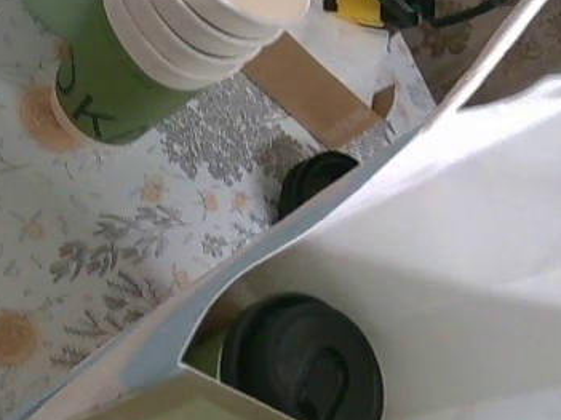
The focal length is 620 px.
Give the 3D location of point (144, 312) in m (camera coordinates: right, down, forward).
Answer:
(-0.083, 0.062, 0.371)

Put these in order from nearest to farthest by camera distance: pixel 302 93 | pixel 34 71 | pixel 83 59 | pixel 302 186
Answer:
1. pixel 83 59
2. pixel 34 71
3. pixel 302 186
4. pixel 302 93

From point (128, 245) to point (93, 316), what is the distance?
0.180 ft

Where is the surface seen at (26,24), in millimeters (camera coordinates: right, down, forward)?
(-163, -119, 398)

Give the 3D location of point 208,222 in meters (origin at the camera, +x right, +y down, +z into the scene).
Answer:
(-0.051, 0.009, 0.436)

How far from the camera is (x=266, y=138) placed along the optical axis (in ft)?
1.688

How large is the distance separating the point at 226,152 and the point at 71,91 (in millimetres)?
144

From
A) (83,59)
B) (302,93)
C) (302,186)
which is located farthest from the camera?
(302,93)

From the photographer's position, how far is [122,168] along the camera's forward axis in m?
0.404

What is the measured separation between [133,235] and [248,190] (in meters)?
0.115

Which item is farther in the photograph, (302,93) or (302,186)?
(302,93)

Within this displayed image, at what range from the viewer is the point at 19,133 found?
1.191 ft

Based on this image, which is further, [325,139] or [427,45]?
[427,45]

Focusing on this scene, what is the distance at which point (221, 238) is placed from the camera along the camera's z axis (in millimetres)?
439

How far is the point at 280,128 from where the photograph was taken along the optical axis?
1.747ft

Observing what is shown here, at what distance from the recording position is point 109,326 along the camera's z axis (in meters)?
0.352

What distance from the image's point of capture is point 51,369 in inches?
12.53

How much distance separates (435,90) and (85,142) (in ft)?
1.763

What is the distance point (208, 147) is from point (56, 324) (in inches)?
7.33

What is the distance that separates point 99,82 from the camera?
33.9 cm

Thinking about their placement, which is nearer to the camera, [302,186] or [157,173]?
[157,173]

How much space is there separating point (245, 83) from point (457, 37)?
0.367 m

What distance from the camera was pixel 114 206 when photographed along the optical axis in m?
0.388
